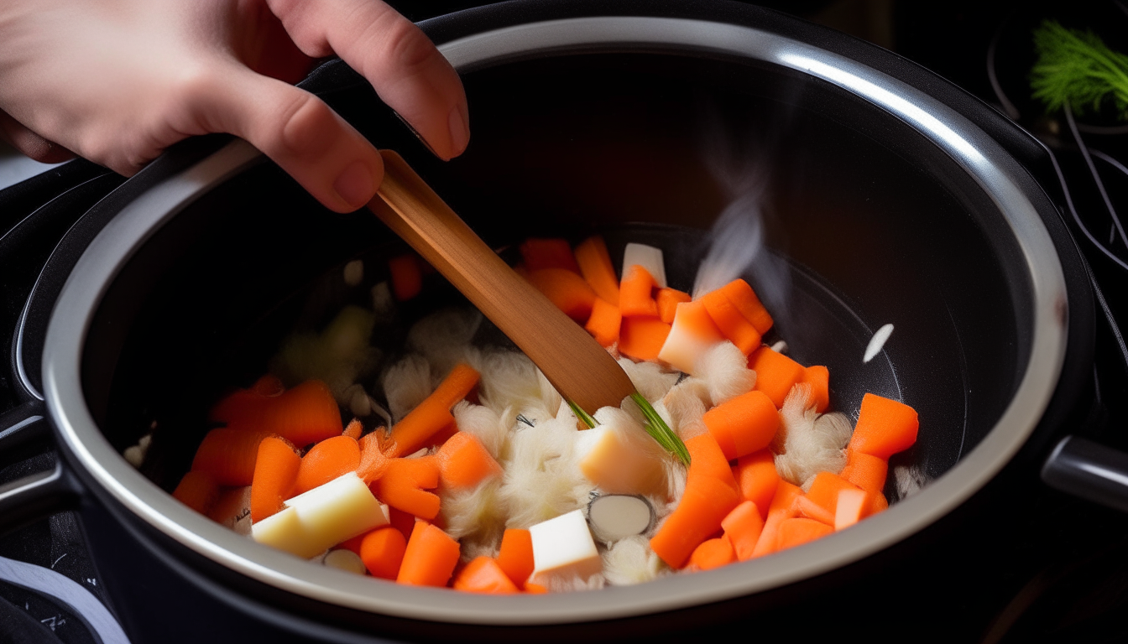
I'm curious how long the white vegetable chunk @ [323, 518] is. Give it in centimeters. -> Based on the photo, the length of the white vegetable chunk @ [323, 518] is estimated at 3.4 cm.
To pick up the white vegetable chunk @ [323, 518], how wide is it across, in centimeters? -> The width across the white vegetable chunk @ [323, 518] works out to 1.6 cm.
Distance of the white vegetable chunk @ [323, 518] from the lens, in centimeters? -> The white vegetable chunk @ [323, 518] sits 31.6 cm from the camera.
I'd like the distance from the camera to the wooden spoon @ [498, 290]. Give it in centimeters. -> By my estimate, the wooden spoon @ [498, 290] is 34.4 cm from the camera.
